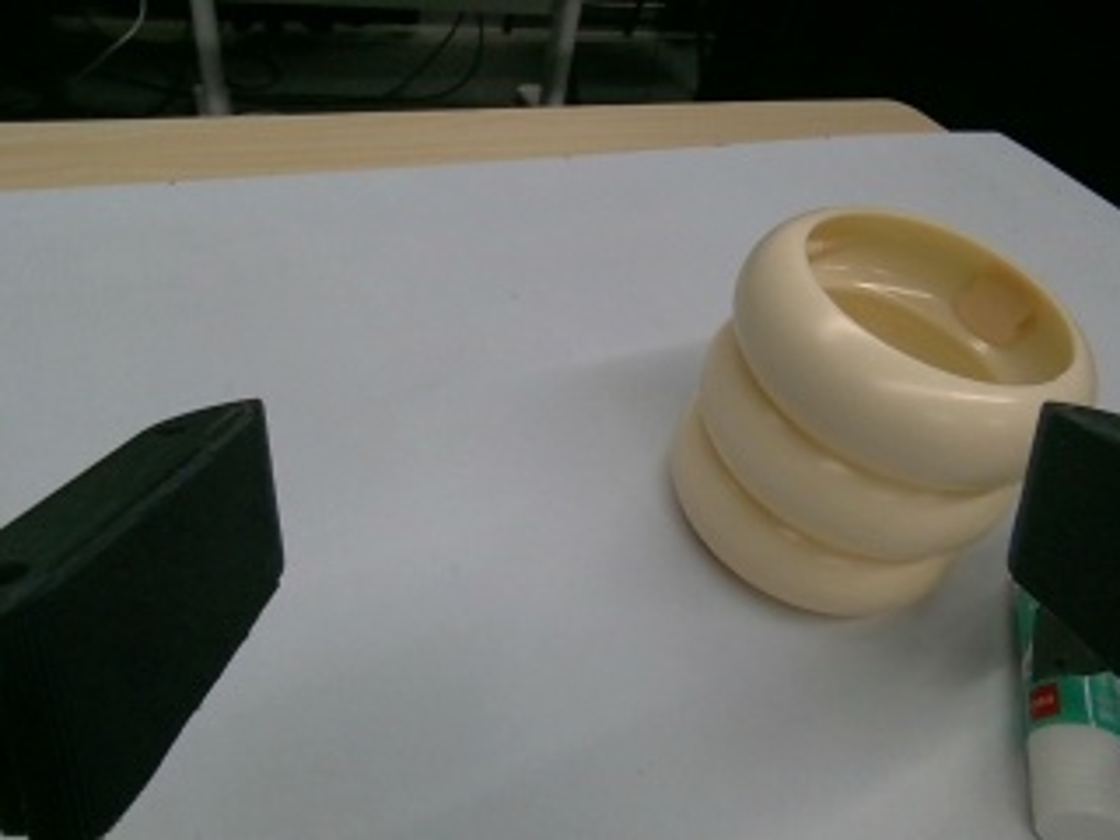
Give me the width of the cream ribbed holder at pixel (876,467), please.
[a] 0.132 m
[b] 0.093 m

[b] 0.093 m

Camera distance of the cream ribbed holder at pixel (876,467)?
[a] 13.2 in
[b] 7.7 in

[b] 7.7 in

